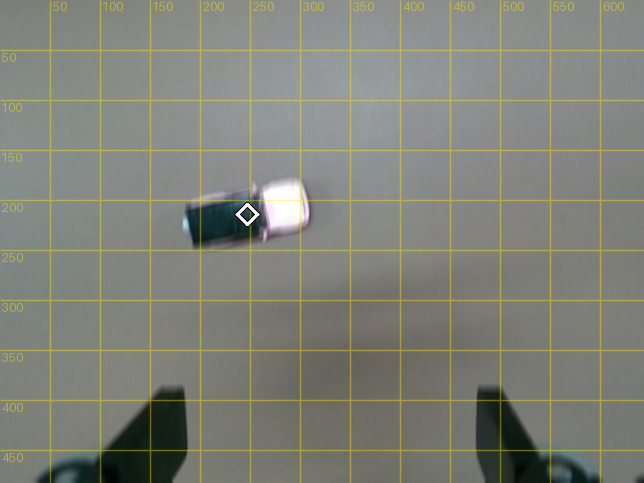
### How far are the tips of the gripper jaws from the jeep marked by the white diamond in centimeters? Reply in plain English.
Close to 37.2cm.

